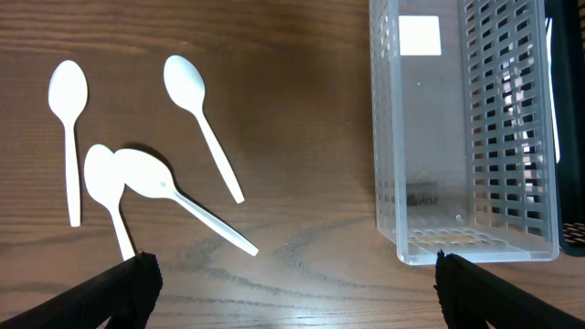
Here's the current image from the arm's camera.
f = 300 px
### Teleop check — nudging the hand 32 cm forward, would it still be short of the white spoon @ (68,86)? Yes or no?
No

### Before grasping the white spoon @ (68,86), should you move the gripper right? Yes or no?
No

